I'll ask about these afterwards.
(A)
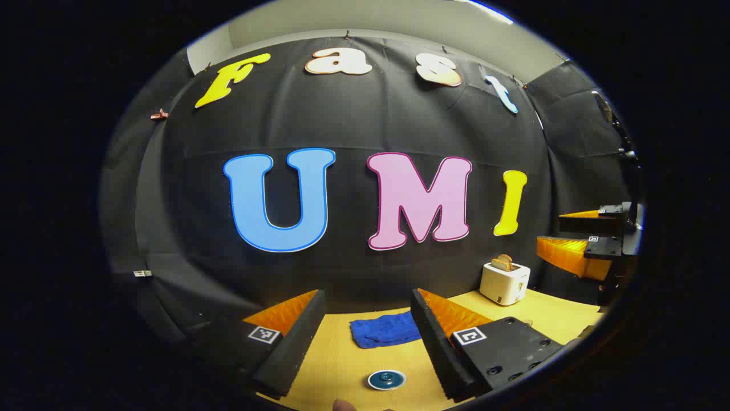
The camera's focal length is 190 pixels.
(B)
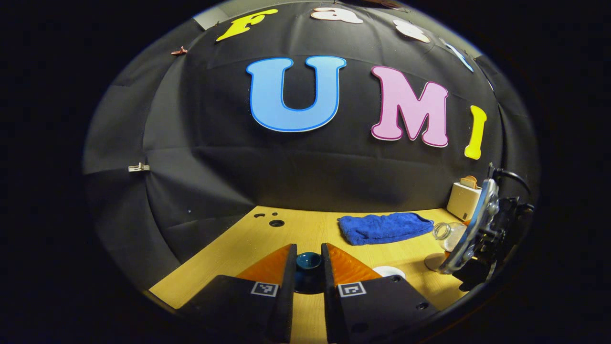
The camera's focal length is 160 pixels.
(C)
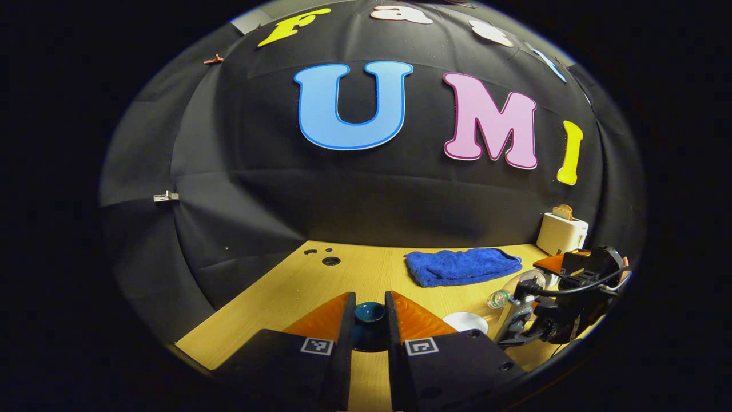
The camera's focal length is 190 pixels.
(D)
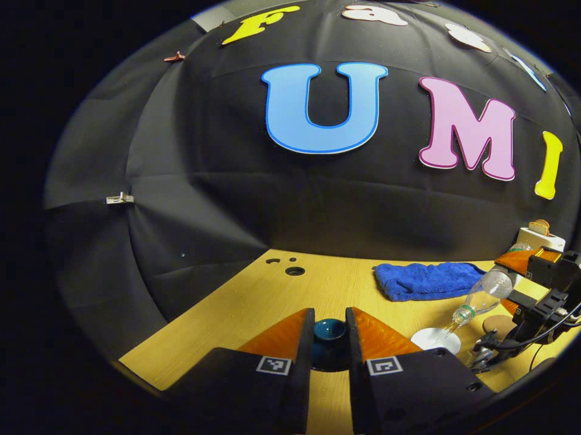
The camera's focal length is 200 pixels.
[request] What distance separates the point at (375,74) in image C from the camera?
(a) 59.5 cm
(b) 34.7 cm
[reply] (b) 34.7 cm
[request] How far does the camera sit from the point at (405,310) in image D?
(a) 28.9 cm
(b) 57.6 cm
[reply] (a) 28.9 cm
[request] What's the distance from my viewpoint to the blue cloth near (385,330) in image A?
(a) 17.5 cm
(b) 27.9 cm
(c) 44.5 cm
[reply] (c) 44.5 cm
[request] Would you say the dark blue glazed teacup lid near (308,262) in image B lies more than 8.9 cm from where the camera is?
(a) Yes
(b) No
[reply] (a) Yes
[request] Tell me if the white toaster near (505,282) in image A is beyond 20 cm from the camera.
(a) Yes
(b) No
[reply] (a) Yes
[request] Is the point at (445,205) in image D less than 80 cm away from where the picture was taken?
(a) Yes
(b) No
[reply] (a) Yes
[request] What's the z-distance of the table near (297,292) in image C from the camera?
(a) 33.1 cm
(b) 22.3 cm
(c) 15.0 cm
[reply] (a) 33.1 cm
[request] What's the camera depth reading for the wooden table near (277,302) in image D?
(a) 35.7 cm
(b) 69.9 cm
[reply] (a) 35.7 cm
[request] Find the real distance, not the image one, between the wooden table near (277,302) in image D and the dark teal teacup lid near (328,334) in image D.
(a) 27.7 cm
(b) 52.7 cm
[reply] (a) 27.7 cm
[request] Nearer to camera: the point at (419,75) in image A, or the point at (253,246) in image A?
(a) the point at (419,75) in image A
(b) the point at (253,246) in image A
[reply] (b) the point at (253,246) in image A
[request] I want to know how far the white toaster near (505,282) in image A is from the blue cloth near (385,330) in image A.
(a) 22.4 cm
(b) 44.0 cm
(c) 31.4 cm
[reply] (b) 44.0 cm
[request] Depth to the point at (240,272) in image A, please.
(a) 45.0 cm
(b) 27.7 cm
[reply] (a) 45.0 cm
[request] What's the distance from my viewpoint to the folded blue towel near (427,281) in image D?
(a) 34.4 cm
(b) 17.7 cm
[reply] (a) 34.4 cm
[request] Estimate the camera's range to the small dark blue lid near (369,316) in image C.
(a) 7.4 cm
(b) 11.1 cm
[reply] (b) 11.1 cm
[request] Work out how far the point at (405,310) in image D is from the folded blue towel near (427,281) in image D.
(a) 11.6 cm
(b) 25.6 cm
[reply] (a) 11.6 cm
